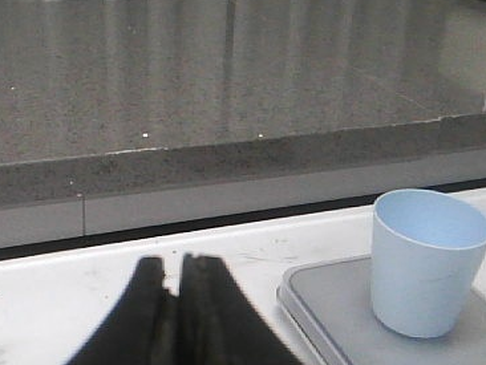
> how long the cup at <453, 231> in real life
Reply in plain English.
That's around 10.1 centimeters.
